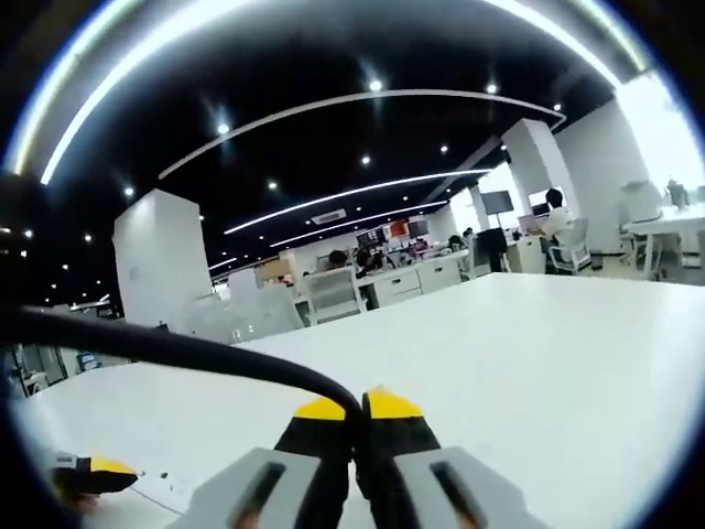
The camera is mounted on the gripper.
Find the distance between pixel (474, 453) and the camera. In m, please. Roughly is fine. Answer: The depth is 0.11 meters.
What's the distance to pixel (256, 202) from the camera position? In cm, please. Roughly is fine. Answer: Estimated at 407 centimeters.
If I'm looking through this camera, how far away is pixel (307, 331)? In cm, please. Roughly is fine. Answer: 63 centimeters or so.
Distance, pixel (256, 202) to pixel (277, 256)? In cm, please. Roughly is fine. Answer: Close to 123 centimeters.
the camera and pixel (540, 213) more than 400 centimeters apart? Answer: Nope.
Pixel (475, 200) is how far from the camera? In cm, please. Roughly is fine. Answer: Somewhere near 468 centimeters.
